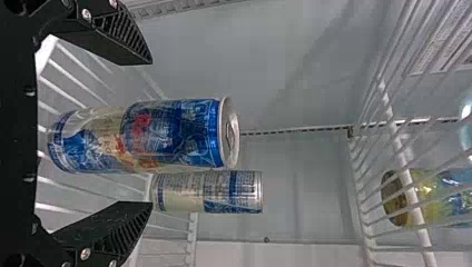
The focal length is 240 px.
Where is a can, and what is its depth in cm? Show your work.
Position in the image: (212, 191)
Opposite edges: (150, 191), (262, 191)
Size in pixels = 262 - 150 = 112 px
Actual size ≈ 13.2 cm
Depth = focal length × actual size / size in pixels = 240 × 13.2 / 112 = 28.3 cm
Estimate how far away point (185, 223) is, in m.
0.429
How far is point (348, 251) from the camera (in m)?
0.363
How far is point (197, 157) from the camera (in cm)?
14.9
